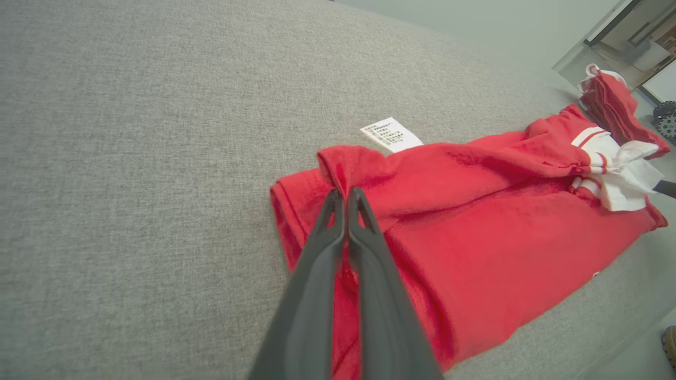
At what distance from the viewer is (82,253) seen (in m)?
0.108

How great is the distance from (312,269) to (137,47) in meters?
0.212

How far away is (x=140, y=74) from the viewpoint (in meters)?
0.164

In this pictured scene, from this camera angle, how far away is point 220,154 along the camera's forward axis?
0.498 ft

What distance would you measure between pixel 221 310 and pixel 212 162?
0.262ft

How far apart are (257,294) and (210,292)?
0.071 ft

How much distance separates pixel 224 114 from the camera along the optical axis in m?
0.168

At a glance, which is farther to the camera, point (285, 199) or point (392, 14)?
point (392, 14)

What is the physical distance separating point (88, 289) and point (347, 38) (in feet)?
0.957

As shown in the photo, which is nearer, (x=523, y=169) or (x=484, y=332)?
(x=484, y=332)

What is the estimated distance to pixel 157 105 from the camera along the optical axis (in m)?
0.156

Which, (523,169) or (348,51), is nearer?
(523,169)

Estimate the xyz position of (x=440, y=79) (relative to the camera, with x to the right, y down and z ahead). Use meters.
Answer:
(0.115, -0.113, 0.289)

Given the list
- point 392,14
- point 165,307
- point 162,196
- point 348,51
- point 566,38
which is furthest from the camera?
point 566,38

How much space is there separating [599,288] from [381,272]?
27.7 centimetres

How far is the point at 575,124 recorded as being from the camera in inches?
12.37

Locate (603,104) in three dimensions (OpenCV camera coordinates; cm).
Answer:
(41.9, -11.9, 38.6)

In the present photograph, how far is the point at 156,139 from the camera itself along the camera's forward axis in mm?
144

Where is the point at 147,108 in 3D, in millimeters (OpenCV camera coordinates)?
(-117, -43, 152)

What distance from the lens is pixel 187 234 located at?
0.412ft

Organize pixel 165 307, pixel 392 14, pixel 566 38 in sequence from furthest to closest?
pixel 566 38, pixel 392 14, pixel 165 307

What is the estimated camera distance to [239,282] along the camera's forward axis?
0.123m

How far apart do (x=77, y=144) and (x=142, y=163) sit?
3.5 cm
